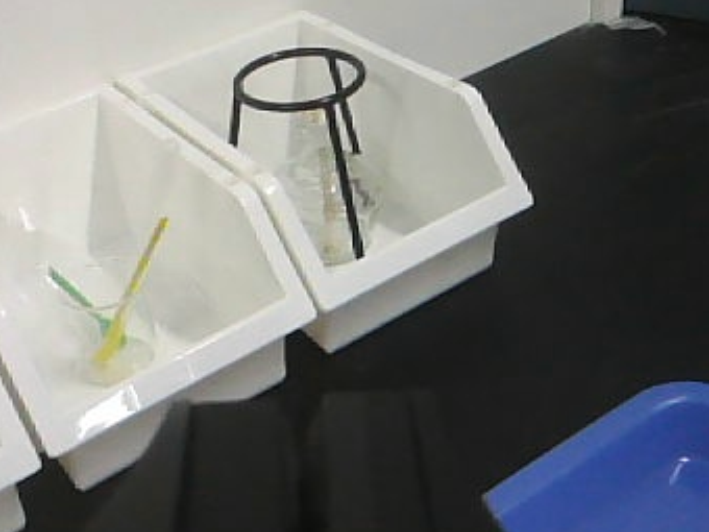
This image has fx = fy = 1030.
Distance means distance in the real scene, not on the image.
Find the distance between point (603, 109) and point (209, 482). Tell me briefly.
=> Between point (603, 109) and point (209, 482), the distance is 749 mm.
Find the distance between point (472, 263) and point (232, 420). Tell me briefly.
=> Between point (472, 263) and point (232, 420), the distance is 531 mm.
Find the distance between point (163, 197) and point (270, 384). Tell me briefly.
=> Between point (163, 197) and point (270, 384), the distance is 130 mm.
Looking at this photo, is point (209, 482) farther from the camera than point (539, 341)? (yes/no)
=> no
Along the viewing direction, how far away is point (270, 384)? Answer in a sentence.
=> The estimated depth of point (270, 384) from the camera is 579 mm.
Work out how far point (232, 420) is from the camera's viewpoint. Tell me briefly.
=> Point (232, 420) lies at roughly 115 mm from the camera.
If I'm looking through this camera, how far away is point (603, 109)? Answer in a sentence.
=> From where the picture was taken, point (603, 109) is about 809 mm away.
